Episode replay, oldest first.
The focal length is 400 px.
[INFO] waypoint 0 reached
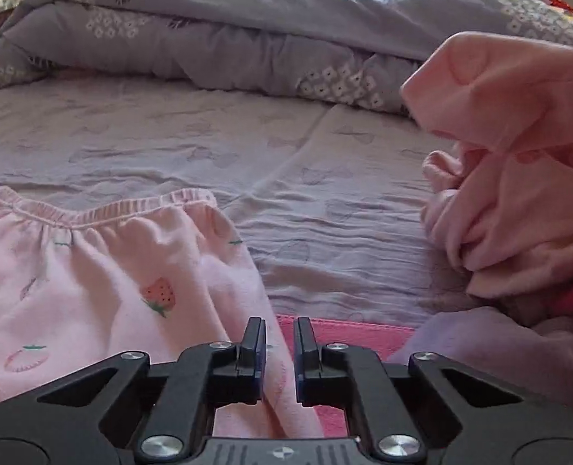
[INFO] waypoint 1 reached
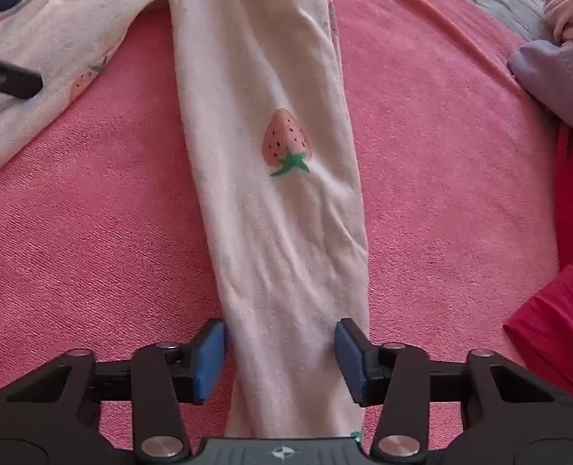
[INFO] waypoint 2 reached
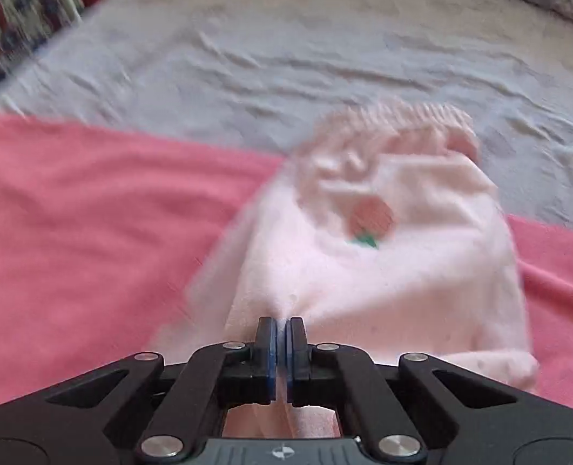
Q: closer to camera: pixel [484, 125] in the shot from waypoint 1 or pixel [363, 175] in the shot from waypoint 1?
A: pixel [363, 175] in the shot from waypoint 1
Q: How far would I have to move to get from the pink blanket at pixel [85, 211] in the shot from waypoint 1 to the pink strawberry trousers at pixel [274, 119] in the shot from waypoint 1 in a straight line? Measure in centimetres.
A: about 9.1 cm
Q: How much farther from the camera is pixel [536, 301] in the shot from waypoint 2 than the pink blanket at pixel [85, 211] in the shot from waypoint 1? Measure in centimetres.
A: 5.7 cm
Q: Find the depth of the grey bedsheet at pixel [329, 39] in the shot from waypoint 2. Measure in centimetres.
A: about 39.3 cm
